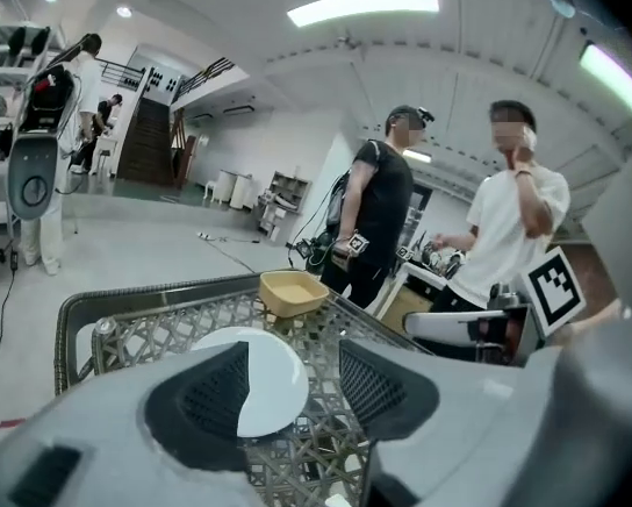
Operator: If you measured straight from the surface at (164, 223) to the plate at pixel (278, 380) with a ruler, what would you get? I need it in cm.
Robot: 271.7 cm
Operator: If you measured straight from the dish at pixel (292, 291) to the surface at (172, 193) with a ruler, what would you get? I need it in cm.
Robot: 345.0 cm
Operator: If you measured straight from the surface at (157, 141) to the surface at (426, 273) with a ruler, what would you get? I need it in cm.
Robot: 616.1 cm
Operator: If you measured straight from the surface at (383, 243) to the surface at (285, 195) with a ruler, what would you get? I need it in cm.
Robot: 268.3 cm
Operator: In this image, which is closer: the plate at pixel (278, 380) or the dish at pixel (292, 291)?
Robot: the plate
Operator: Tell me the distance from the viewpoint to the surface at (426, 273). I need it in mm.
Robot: 1586 mm
